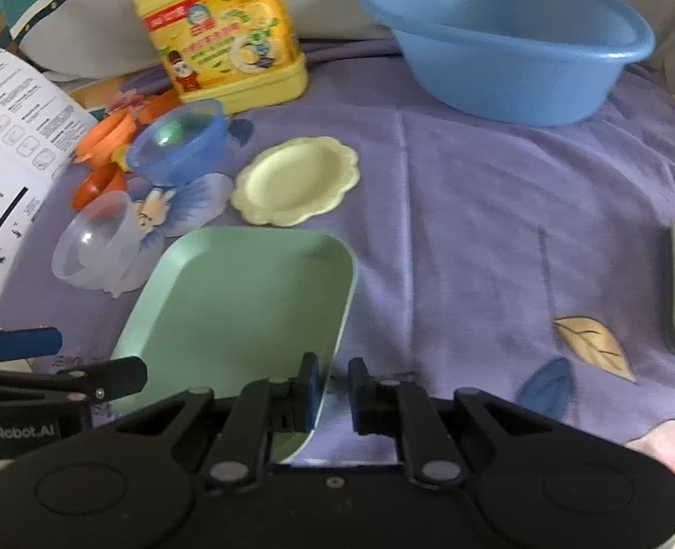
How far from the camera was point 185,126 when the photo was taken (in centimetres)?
32.7

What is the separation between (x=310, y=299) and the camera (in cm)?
18.3

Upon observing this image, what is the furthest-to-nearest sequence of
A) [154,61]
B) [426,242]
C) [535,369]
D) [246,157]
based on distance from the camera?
[154,61]
[246,157]
[426,242]
[535,369]

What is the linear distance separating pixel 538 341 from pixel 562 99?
0.619ft

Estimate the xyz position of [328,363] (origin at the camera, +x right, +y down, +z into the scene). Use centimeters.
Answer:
(-0.4, 4.2, 16.7)

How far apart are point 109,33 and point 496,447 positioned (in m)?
0.633

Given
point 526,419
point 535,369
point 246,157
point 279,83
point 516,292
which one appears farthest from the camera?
point 279,83

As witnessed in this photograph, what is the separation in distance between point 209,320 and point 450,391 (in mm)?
131

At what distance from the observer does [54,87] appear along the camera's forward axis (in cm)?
46.3

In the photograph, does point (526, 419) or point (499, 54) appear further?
point (499, 54)

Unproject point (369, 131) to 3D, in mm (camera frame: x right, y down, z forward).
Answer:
(27, -119, 284)

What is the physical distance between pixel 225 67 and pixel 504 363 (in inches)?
13.99

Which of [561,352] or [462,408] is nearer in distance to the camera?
[462,408]

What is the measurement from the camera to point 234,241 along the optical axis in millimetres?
211

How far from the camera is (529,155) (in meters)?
0.233

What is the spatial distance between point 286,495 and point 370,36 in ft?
1.479

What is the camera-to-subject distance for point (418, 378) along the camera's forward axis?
0.167 metres

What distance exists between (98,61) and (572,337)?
2.196ft

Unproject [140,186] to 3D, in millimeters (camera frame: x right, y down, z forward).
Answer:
(-204, -91, 327)

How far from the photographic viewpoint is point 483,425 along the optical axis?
0.224 ft

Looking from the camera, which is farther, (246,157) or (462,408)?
(246,157)

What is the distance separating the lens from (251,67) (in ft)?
1.034

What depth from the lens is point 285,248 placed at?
0.201 meters
